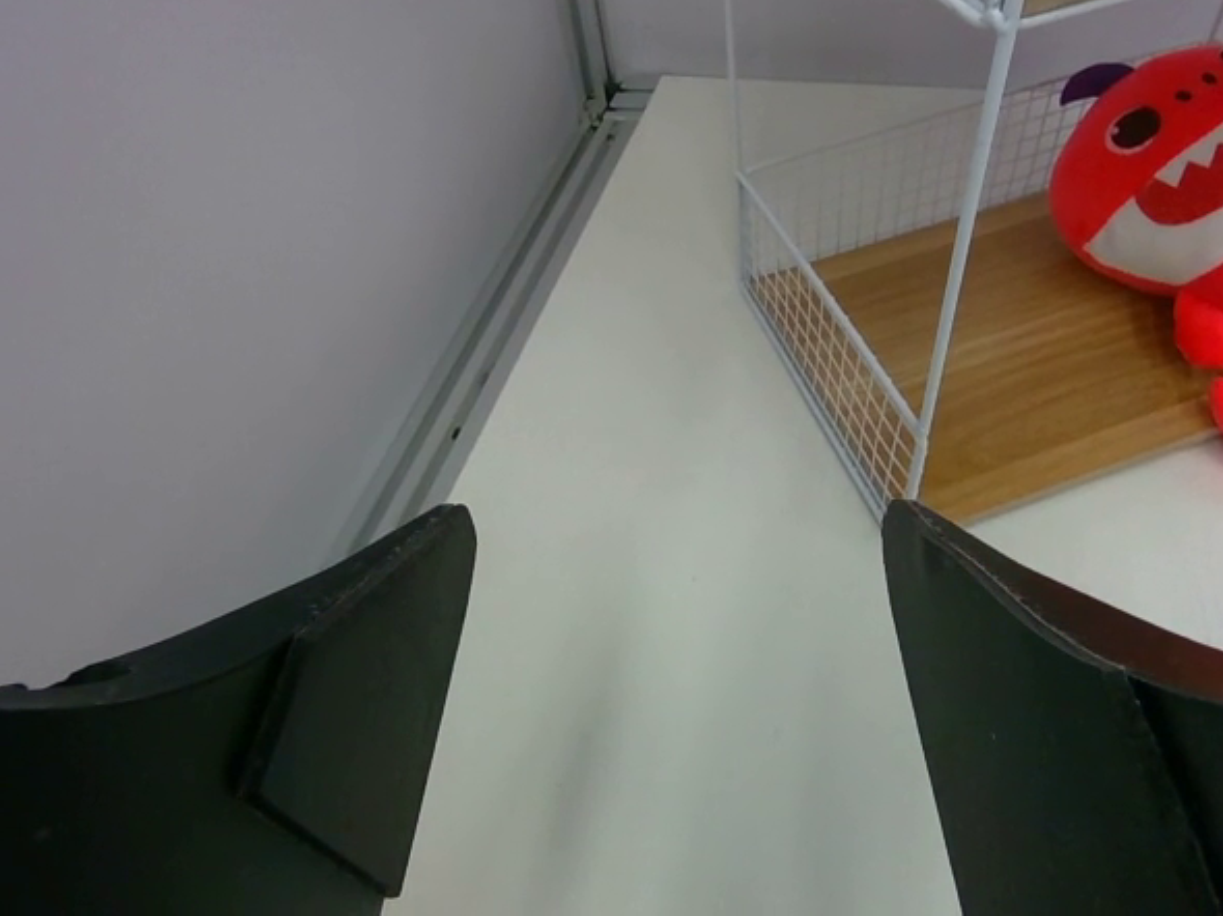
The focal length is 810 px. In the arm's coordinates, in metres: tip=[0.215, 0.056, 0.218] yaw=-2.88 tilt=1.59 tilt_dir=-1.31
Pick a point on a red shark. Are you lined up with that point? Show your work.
Red shark: at (1186, 181)
Where the gripper would land if lowered straight down: (732, 833)
Error right in the picture ≈ 0.225 m
Error up in the picture ≈ 0.246 m
Picture right, in the arm's axes = (cos(yaw), sin(yaw)) = (cos(-2.88), sin(-2.88)) = (-0.966, -0.259)
Picture up, in the arm's axes = (-sin(yaw), cos(yaw)) = (0.259, -0.966)
Move = error right × picture right + error up × picture up = 0.225 × (-0.966, -0.259) + 0.246 × (0.259, -0.966) = (-0.154, -0.296) m
Target = tip + move = (0.215, 0.056) + (-0.154, -0.296) = (0.061, -0.240) m
Distance to move = √((-0.154)² + (-0.296)²) = 0.334 m
Lined up (within 0.02 m)? 0.334 ≥ 0.02, so no
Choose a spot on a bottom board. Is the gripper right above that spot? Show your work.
Bottom board: at (1070, 386)
Where the gripper would land if lowered straight down: (732, 833)
Error right in the picture ≈ 0.178 m
Error up in the picture ≈ 0.197 m
Picture right, in the arm's axes = (cos(yaw), sin(yaw)) = (cos(-2.88), sin(-2.88)) = (-0.966, -0.259)
Picture up, in the arm's axes = (-sin(yaw), cos(yaw)) = (0.259, -0.966)
Move = error right × picture right + error up × picture up = 0.178 × (-0.966, -0.259) + 0.197 × (0.259, -0.966) = (-0.121, -0.236) m
Target = tip + move = (0.215, 0.056) + (-0.121, -0.236) = (0.094, -0.180) m
Distance to move = √((-0.121)² + (-0.236)²) = 0.265 m
Lined up (within 0.02 m)? 0.265 ≥ 0.02, so no
